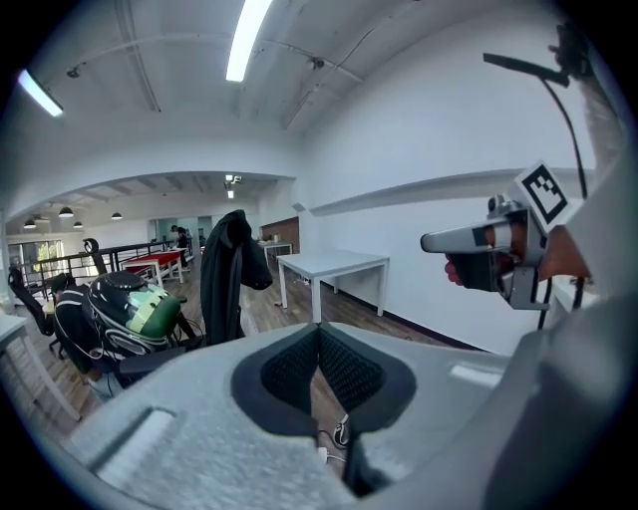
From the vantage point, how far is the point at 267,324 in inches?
64.65

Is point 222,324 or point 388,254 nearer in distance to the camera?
point 222,324

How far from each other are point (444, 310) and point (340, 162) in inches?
83.81

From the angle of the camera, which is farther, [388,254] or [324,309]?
[324,309]

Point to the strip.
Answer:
(322,455)

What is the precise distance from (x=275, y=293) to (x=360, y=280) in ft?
4.862

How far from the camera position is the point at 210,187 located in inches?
168.84

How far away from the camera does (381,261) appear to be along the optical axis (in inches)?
61.72

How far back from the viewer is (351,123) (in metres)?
1.588

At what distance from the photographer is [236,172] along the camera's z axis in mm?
2227

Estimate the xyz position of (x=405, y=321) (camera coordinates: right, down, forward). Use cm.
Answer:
(98.4, 78.6, 146.1)

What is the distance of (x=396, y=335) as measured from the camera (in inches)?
52.69

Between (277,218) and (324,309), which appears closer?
(324,309)

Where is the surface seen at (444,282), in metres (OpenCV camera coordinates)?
(1.144, 0.281, 1.112)

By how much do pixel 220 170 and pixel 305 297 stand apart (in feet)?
8.261

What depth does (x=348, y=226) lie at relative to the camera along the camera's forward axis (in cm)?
215.0

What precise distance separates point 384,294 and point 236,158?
3.047 metres

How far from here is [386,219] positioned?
159.7 cm
